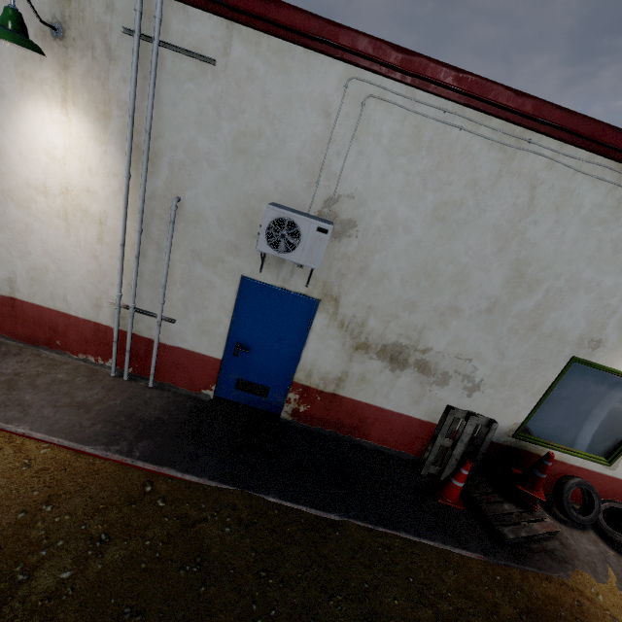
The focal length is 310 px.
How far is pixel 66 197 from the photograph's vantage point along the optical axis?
157 inches

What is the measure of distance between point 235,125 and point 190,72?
68 cm

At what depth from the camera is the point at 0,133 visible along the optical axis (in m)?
3.74

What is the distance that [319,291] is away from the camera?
4242 millimetres

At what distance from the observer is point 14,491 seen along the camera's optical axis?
3156 millimetres

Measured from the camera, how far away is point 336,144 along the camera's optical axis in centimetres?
356

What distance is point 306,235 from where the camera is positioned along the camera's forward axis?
3.55 metres

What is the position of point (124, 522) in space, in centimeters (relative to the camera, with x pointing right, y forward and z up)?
(-193, 322, -219)

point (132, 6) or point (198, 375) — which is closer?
point (132, 6)

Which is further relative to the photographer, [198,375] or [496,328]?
[198,375]

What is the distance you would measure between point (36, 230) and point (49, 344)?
5.87 ft

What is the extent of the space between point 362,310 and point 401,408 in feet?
5.91

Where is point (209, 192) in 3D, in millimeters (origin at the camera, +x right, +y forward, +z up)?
(-1256, 3846, 1460)

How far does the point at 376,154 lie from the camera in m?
3.57

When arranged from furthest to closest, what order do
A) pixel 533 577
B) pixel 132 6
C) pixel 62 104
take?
pixel 533 577
pixel 62 104
pixel 132 6

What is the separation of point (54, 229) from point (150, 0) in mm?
2907

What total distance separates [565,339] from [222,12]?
18.6ft

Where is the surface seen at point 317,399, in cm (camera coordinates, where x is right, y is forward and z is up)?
(10, 494, -141)

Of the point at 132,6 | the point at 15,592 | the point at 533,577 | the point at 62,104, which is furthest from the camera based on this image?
the point at 533,577

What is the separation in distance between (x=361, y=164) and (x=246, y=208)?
58.2 inches

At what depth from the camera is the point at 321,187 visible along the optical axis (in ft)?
12.3

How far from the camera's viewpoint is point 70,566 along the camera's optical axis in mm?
2771

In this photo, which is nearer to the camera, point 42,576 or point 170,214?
point 42,576
